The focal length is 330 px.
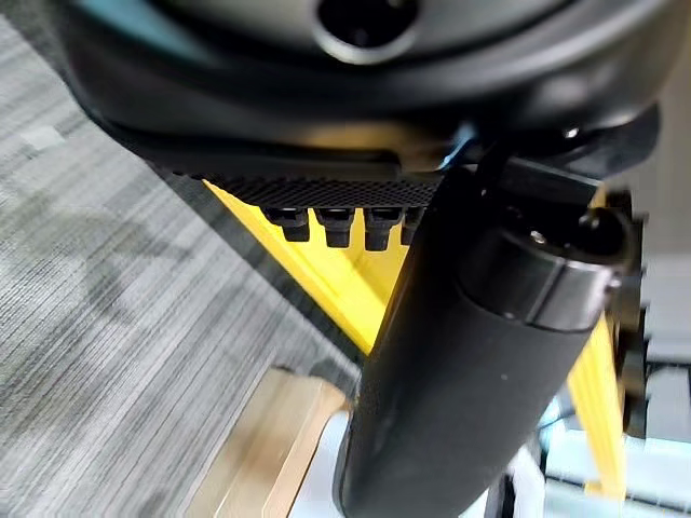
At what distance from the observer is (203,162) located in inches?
2.42

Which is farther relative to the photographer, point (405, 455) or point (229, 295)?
point (229, 295)

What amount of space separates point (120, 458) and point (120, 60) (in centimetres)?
68.9

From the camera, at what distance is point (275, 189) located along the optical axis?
8.9 centimetres

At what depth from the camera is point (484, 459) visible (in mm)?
71

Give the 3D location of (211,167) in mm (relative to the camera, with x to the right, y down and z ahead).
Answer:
(-29, -20, 63)

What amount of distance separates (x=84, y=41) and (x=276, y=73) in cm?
2.6

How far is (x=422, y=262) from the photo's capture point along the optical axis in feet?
0.21

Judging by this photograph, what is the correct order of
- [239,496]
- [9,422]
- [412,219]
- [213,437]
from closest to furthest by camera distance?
[412,219] → [9,422] → [239,496] → [213,437]

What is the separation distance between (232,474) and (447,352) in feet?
2.25

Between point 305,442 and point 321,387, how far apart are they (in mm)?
97

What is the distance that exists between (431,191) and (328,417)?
622 mm

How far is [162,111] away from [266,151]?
0.64 inches

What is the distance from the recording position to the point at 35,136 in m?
0.48

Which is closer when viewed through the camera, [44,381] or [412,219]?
[412,219]

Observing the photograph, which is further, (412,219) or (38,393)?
(38,393)

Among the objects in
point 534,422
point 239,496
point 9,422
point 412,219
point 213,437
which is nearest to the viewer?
point 534,422

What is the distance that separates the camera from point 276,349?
76.7 cm

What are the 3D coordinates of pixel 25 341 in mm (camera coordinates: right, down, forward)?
(-476, 99, 459)

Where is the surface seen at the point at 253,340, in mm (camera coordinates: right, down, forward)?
(-238, 151, 722)

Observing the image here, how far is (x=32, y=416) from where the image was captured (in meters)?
0.46

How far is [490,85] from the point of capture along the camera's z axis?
45mm

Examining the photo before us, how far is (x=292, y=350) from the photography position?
0.80 m
